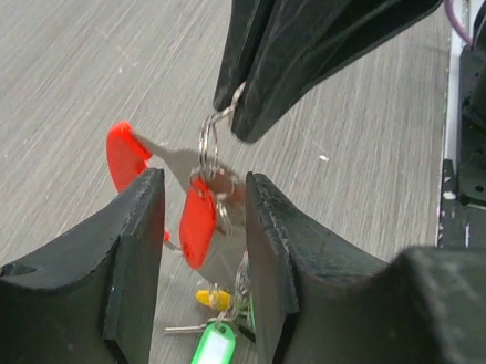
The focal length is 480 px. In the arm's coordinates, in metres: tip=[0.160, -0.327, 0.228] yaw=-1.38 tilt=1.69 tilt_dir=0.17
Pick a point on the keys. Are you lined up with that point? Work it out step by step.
Keys: at (212, 349)
Spot straight below the gripper: below the image
Offset right in the image: about -0.015 m
Offset up in the image: about 0.021 m
Image right, in the arm's axes = (cos(yaw), sin(yaw)) = (cos(-1.38), sin(-1.38)) = (0.190, -0.982)
Image up, in the arm's axes = (-sin(yaw), cos(yaw)) = (0.982, 0.190)
Move = offset right * image right + offset up * image up = -0.015 * (0.190, -0.982) + 0.021 * (0.982, 0.190) = (0.018, 0.019) m
Target = tip + move = (0.160, -0.327) + (0.018, 0.019) = (0.178, -0.308) m
Distance to move = sqrt(0.018^2 + 0.019^2) = 0.026 m
Lined up (within 0.02 m)? 0.026 >= 0.02, so no
